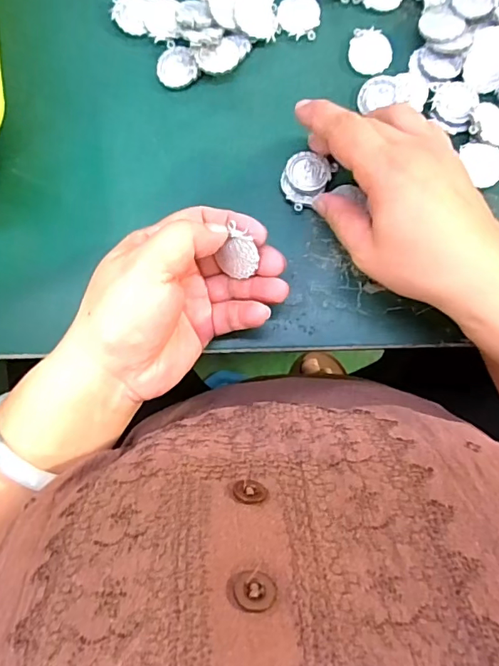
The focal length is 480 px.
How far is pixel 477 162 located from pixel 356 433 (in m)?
0.195

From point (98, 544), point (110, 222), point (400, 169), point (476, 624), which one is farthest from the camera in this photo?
point (110, 222)

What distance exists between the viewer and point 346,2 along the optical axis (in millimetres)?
315

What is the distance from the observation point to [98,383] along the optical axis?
0.229 m

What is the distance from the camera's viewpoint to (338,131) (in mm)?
244

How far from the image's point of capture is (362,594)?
15.1 centimetres

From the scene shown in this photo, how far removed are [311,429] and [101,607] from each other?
0.348 feet

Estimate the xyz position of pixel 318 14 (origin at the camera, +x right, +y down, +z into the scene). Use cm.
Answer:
(4.5, -20.7, 31.4)

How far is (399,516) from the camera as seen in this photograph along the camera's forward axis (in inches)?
6.67

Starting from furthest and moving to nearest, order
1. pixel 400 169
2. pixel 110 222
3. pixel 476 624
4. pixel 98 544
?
pixel 110 222
pixel 400 169
pixel 98 544
pixel 476 624

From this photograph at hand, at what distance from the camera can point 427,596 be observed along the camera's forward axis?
0.489 feet

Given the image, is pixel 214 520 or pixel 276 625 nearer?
pixel 276 625

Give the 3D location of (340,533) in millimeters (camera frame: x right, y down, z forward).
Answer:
(31, 69, 167)

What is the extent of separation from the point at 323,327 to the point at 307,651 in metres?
0.187

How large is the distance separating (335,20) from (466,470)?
0.945ft

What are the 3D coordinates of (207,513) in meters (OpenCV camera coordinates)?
(-0.015, 0.062, 0.167)

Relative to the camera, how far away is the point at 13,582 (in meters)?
0.161

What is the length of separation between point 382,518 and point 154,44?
0.310 metres

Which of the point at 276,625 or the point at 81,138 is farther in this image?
the point at 81,138

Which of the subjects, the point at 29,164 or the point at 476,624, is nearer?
the point at 476,624

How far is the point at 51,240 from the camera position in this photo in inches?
12.04

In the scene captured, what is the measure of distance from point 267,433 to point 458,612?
9.7 centimetres

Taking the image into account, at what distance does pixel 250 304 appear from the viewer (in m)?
0.260
